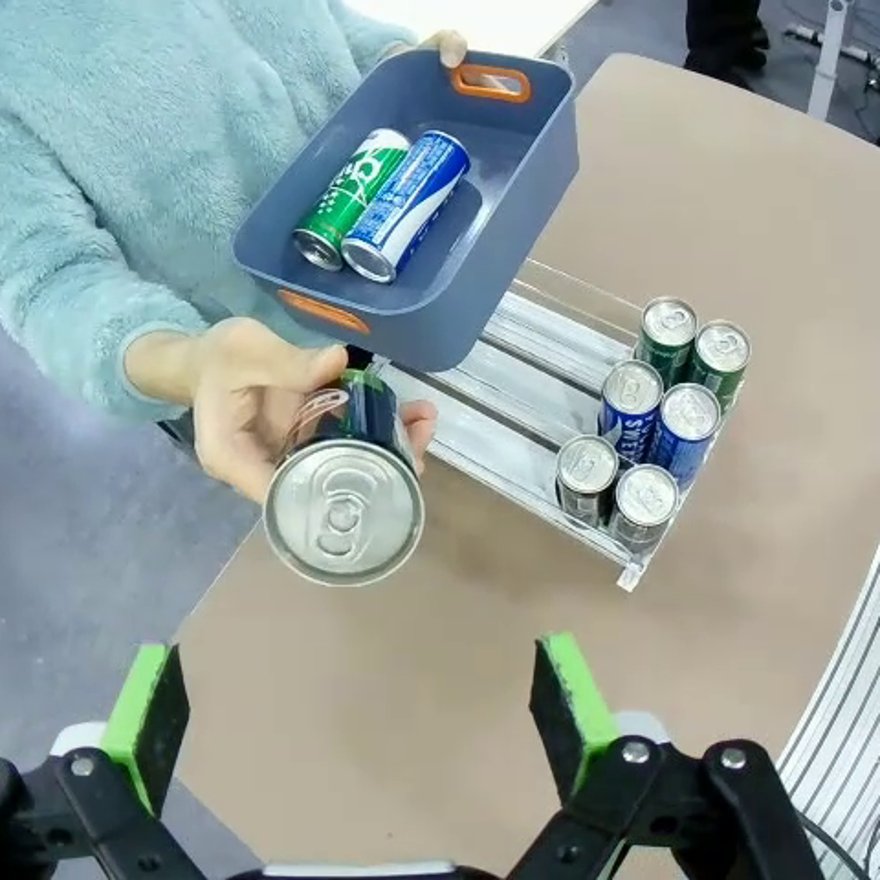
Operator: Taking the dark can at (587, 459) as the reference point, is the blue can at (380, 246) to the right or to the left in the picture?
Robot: Left
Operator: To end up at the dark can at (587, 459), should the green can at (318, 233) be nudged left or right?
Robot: Right
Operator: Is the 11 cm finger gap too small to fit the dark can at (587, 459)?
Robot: Nope
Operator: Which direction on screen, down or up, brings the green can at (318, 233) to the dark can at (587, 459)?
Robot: Down
